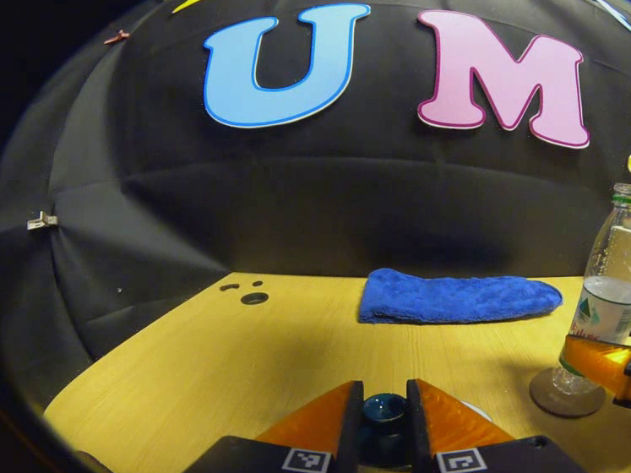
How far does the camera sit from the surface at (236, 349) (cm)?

That's 34.2 cm.

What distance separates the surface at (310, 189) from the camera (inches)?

19.2 in.

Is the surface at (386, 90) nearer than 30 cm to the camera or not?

Nope.

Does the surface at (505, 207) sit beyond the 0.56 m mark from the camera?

Nope.

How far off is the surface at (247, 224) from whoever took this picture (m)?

Around 0.553 m.

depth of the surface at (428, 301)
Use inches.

The surface at (428, 301) sits about 15.9 in away.

